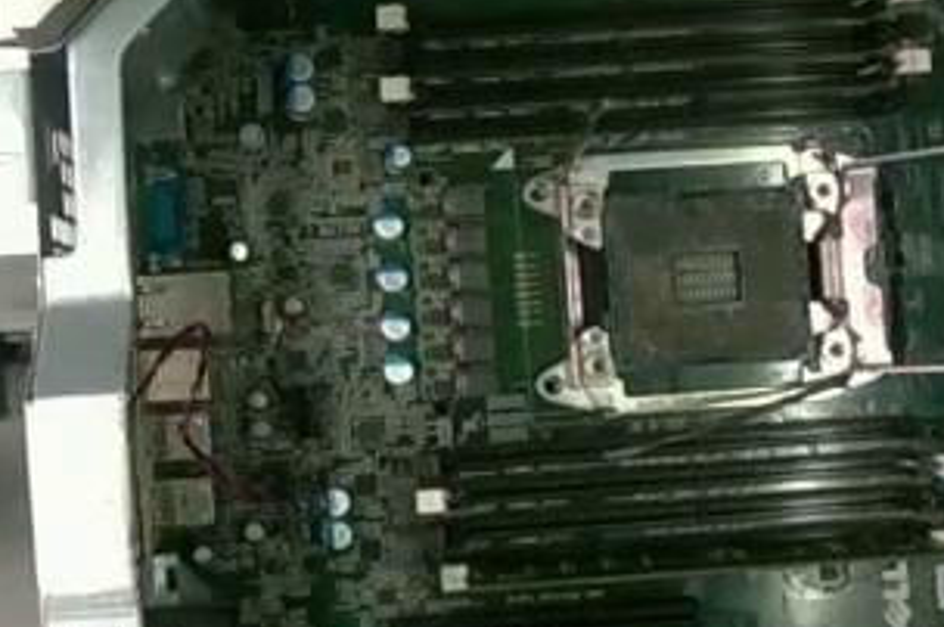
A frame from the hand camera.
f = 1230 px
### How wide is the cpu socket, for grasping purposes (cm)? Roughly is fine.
9 centimetres

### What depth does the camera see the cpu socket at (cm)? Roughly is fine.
36 centimetres

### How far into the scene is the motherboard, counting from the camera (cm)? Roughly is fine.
36 centimetres

